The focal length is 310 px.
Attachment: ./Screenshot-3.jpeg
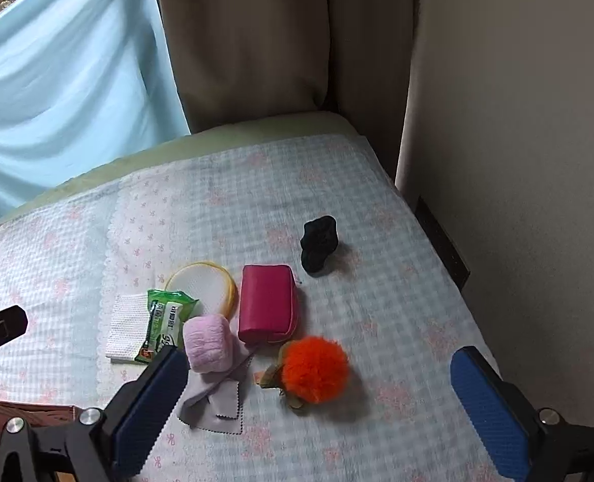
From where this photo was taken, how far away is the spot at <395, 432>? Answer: 291 millimeters.
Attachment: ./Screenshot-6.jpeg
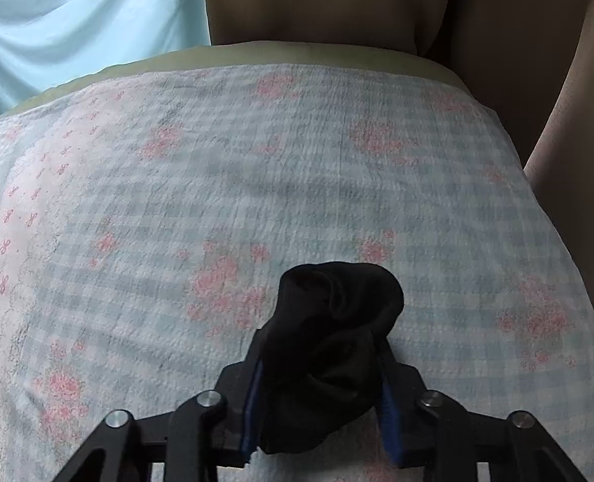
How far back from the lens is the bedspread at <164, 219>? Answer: 192 millimeters.
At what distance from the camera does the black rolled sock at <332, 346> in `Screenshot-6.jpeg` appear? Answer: 95 millimeters.
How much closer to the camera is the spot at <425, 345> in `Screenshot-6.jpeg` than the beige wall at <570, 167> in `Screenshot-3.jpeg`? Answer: 156 millimeters.
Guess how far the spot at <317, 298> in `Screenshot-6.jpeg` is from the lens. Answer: 100 millimeters.
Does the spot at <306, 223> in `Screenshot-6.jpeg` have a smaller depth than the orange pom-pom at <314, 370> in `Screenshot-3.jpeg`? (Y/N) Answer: Y.
